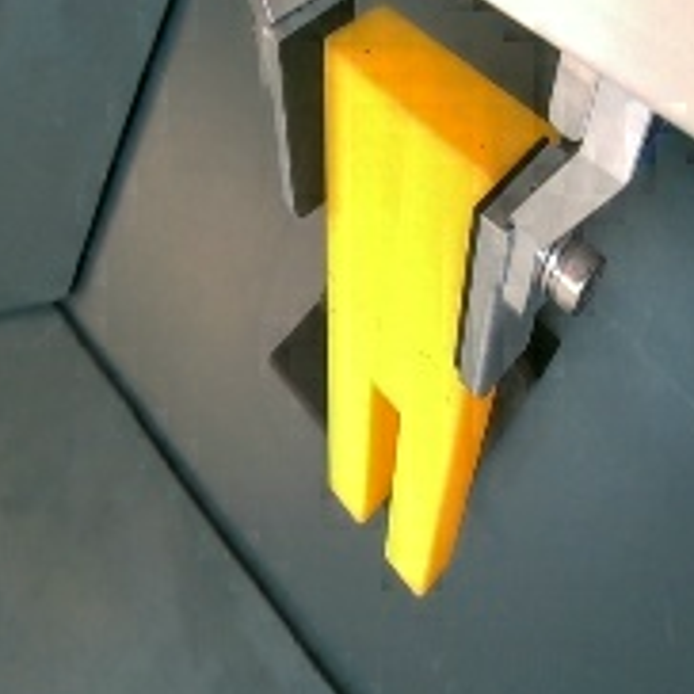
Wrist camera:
From this vantage point, how far off is the spot at pixel (x=139, y=345)? Reply in plain English. I'd estimate 0.440 meters.
What depth does the camera see the spot at pixel (x=493, y=684) at? Reply in plain English. It's 0.347 meters away.
Of the spot at pixel (x=470, y=226) and the spot at pixel (x=291, y=581), which has the smaller depth? Reply in plain English. The spot at pixel (x=470, y=226) is closest.
what is distance of the spot at pixel (x=162, y=181) to the camera
Reply in plain English. The spot at pixel (x=162, y=181) sits about 0.412 meters away.
